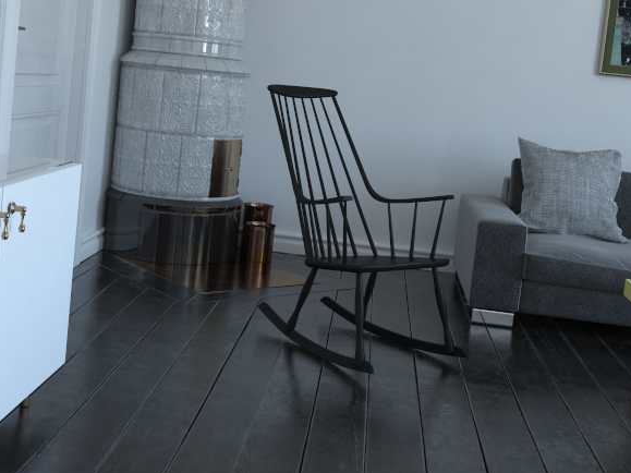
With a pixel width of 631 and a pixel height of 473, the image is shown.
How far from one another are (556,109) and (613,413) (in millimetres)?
2394

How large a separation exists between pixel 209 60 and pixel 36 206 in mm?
2566

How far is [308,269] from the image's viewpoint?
526cm

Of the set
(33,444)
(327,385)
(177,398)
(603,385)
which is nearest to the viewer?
(33,444)

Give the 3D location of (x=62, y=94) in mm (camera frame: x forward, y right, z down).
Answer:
(4409, -1183, -664)

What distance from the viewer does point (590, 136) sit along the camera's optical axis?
5.43 m

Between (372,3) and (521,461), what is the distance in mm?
3181

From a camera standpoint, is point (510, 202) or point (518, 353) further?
point (510, 202)

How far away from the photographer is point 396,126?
5500 millimetres

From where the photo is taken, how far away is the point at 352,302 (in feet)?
15.2

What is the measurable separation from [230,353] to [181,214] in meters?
1.48

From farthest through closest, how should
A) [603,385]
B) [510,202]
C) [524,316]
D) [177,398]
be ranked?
[510,202], [524,316], [603,385], [177,398]

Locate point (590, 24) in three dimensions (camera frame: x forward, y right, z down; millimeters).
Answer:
(5332, 1531, -1183)

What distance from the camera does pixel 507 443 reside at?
10.0ft

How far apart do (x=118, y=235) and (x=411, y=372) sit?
2044 mm

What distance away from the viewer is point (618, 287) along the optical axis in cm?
437

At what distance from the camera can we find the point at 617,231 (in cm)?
479

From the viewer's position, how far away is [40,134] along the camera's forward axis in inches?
165

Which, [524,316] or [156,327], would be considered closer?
[156,327]

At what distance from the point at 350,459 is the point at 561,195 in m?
2.45

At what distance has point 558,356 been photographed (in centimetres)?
409

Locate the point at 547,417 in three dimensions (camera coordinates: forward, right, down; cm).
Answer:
(333, 78, 60)

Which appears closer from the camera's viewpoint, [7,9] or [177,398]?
[177,398]
